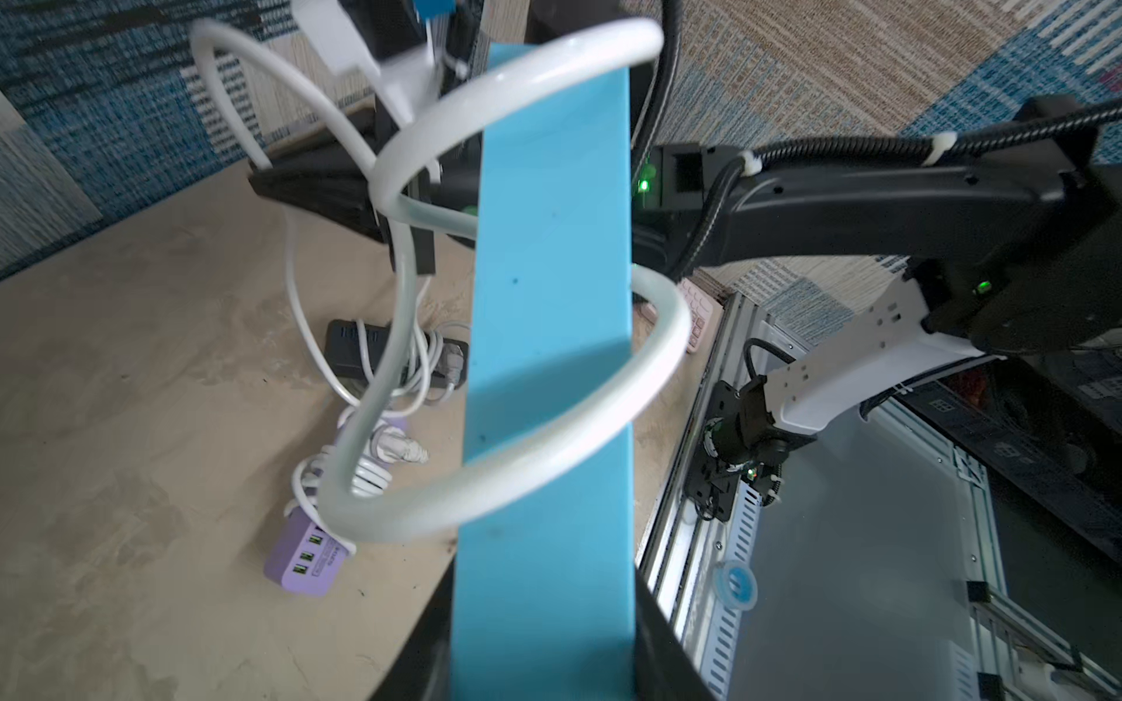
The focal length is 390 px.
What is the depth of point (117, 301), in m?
0.404
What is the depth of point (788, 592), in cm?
51.5
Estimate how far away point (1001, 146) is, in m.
0.236
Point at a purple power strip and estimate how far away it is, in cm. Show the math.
Location: (305, 558)
Opposite edges: (278, 541), (337, 572)
Size in the image = sqrt((337 - 278)**2 + (572 - 541)**2) = 67 px
Physical size ~ 5.4 cm
Depth = focal length * physical size / size in the image = 390 * 5.4 / 67 = 31.4 cm
